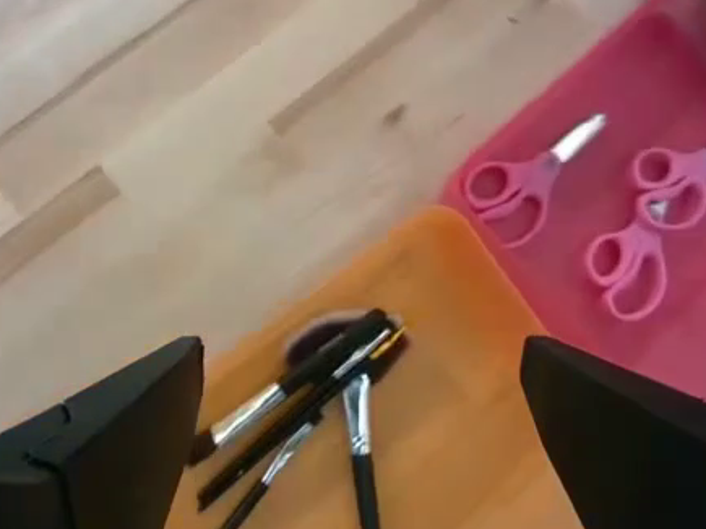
<question>At what distance from the camera does point x=184, y=197 appear? Roughly is fine. Don't use digits.</question>
<answer>three hundred thirteen millimetres</answer>
<question>Find the real distance, not the image one, between point x=525, y=266 and point x=184, y=197. Roughly is fine. Don't use digits.</question>
<answer>two hundred eighteen millimetres</answer>
<question>Quick one: point x=671, y=232 or point x=122, y=438, which is farther out from the camera?</question>
<answer>point x=671, y=232</answer>
<question>Where along the depth axis is point x=580, y=273, counting from the camera? Roughly is fine. Don't use digits.</question>
<answer>three hundred forty-nine millimetres</answer>
<question>Compute the depth of point x=323, y=240 in camera coordinates. Roughly is fine. Don't use digits.</question>
<answer>three hundred twenty-five millimetres</answer>
<question>Could you estimate how far point x=525, y=266 is from the camera? Roughly is fine. Don't use digits.</question>
<answer>three hundred forty-three millimetres</answer>
